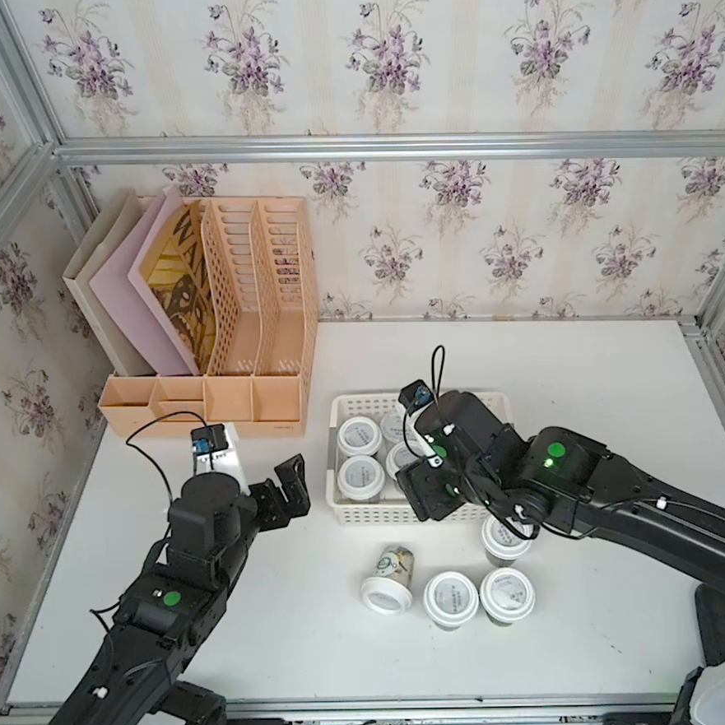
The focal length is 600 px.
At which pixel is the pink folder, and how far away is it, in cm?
(141, 319), 93.6 cm
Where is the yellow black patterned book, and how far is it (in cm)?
(191, 317), 103.3 cm
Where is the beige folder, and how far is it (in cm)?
(118, 346), 96.3 cm
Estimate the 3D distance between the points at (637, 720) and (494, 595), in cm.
23.1
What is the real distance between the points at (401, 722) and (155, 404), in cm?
61.6
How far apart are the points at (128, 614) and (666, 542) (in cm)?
47.1
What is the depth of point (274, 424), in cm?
102.1
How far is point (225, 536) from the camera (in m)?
0.600
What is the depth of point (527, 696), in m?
0.800
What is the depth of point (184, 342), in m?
1.005
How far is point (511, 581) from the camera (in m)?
0.819
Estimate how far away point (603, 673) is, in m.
0.837
